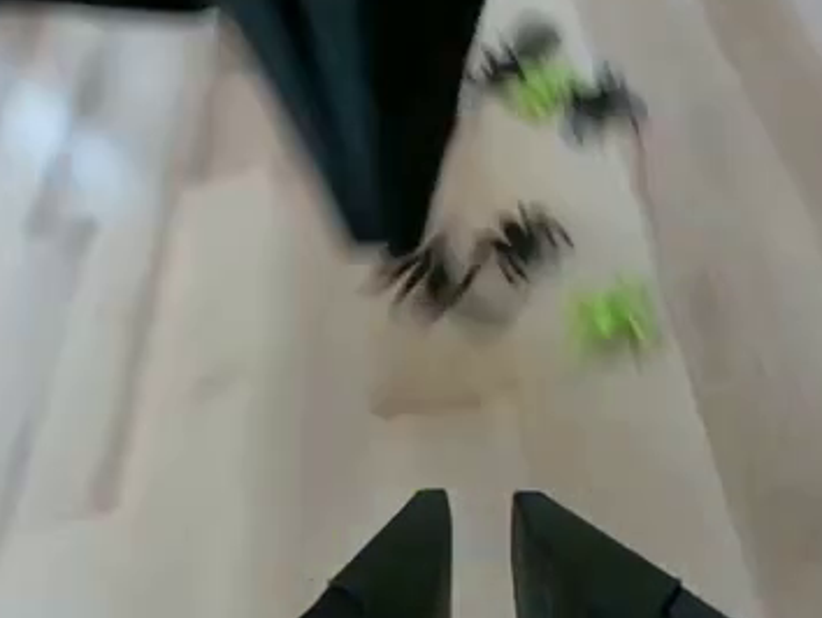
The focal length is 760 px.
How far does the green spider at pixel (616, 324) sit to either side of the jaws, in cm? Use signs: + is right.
4.6
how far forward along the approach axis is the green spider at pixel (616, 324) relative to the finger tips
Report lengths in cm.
10.8
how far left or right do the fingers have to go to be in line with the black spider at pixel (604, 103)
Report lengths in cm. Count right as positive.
5.7
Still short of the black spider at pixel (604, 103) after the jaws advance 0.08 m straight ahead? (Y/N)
Y
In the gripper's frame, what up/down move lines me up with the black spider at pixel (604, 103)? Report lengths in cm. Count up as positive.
6.1
